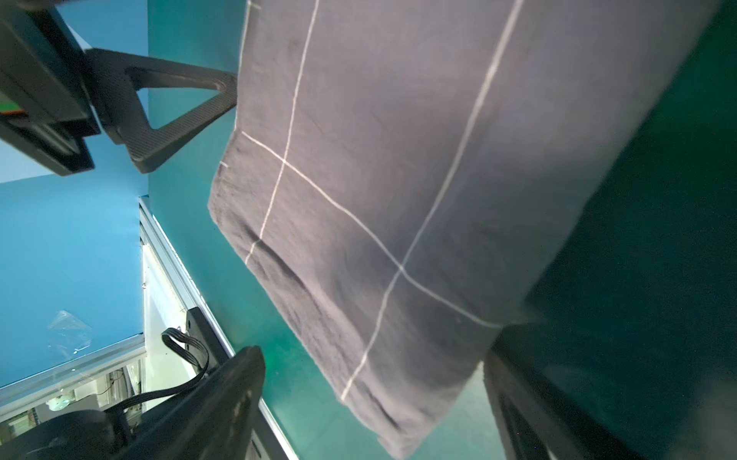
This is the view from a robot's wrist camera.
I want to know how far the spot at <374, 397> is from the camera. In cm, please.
12.2cm

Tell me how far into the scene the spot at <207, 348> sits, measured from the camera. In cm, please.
26.0cm

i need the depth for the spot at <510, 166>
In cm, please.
8.0cm

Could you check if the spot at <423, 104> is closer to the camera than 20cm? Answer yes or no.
Yes

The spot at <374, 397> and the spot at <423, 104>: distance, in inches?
4.8in

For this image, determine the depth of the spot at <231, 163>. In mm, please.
168mm

